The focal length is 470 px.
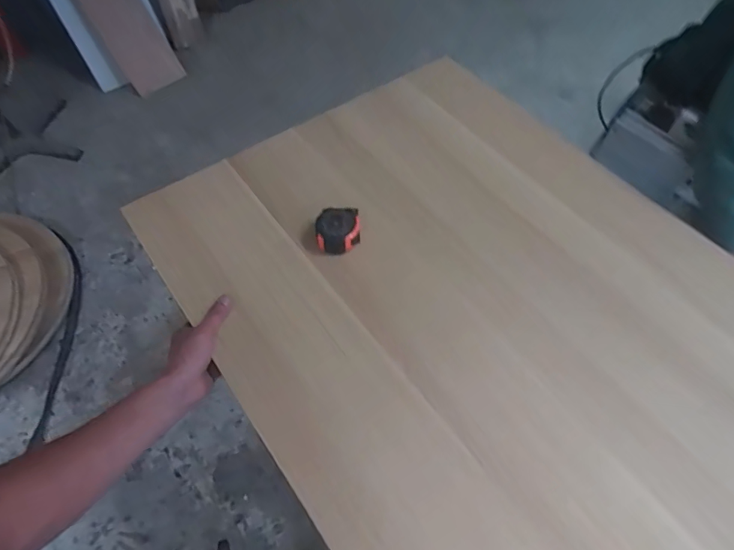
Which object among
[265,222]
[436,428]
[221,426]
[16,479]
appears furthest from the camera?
[221,426]

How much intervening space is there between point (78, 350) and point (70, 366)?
5.5 cm

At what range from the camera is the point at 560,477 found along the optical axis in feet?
2.20

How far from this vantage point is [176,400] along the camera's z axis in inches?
20.51

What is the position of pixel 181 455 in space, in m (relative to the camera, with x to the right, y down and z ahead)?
(-0.541, 0.527, 1.366)

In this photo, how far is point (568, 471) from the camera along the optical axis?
67.1 cm

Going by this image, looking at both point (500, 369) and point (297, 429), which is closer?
point (297, 429)

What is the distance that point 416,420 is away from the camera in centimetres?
59.7

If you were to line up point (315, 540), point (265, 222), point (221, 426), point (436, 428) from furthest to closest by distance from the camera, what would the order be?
point (221, 426) → point (315, 540) → point (265, 222) → point (436, 428)

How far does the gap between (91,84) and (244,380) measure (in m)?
1.98

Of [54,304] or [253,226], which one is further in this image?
[54,304]

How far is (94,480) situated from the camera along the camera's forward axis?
0.46m

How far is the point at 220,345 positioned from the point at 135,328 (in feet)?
3.83

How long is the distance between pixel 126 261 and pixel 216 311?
4.239 feet

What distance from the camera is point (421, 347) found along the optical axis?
2.479 feet

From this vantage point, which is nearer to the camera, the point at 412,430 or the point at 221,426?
the point at 412,430

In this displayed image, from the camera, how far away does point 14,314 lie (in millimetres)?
1506

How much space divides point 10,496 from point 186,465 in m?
1.02

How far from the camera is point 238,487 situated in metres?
1.34

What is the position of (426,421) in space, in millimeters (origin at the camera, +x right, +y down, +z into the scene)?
(75, 186, 594)

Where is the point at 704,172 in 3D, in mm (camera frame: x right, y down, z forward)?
(516, -156, 716)

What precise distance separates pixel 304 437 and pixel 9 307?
140.7 centimetres

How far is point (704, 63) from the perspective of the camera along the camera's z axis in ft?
2.63
